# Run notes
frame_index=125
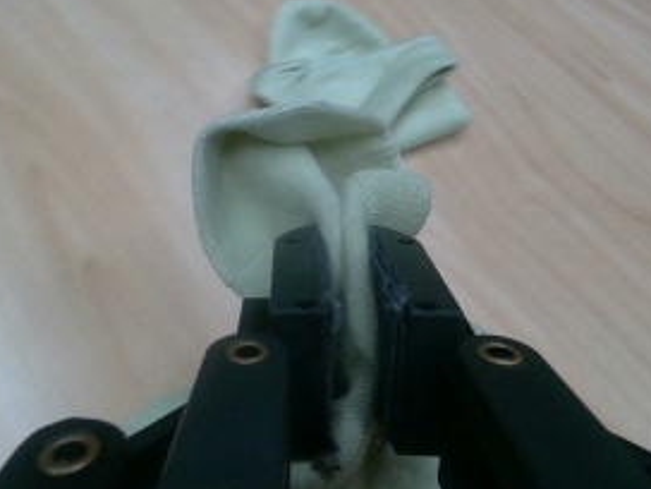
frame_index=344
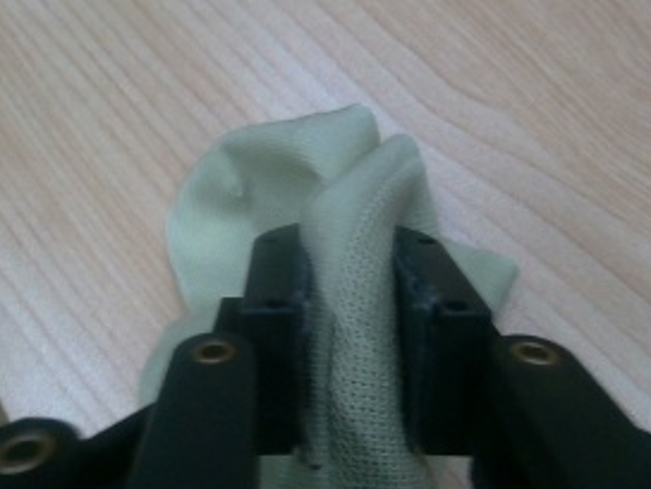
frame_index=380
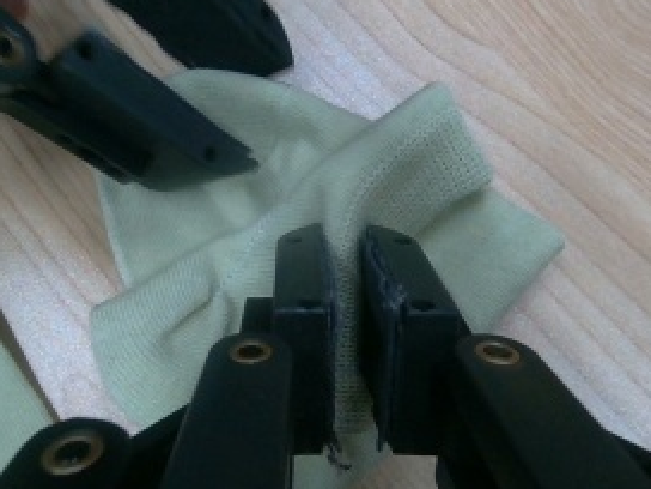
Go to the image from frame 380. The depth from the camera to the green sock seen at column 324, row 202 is nine centimetres.
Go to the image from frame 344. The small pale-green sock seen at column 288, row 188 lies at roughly nine centimetres from the camera.
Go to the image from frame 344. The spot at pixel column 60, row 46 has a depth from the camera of fourteen centimetres.
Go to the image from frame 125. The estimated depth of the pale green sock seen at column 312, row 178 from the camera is eleven centimetres.
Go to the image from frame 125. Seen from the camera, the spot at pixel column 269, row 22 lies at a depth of twenty-seven centimetres.
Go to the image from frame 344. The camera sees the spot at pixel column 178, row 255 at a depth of eleven centimetres.
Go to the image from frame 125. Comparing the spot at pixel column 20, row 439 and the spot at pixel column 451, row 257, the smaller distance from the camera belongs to the spot at pixel column 20, row 439.
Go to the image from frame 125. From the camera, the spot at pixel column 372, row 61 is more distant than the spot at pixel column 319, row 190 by thirteen centimetres.
